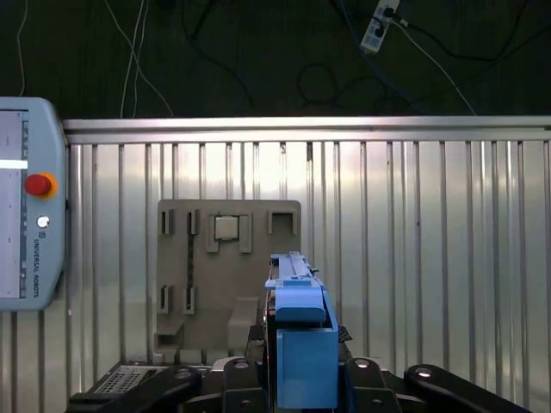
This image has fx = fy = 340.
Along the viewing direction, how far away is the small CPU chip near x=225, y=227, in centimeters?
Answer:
Around 48.7 centimeters.
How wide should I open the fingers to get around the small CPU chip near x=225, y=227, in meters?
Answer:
I'd put it at 0.033 meters.
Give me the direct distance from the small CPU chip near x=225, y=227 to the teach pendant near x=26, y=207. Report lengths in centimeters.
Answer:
Estimated: 27.8 centimeters.
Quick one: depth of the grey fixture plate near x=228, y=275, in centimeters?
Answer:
Approximately 49.4 centimeters.
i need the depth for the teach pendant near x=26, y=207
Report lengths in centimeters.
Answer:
About 47.0 centimeters.
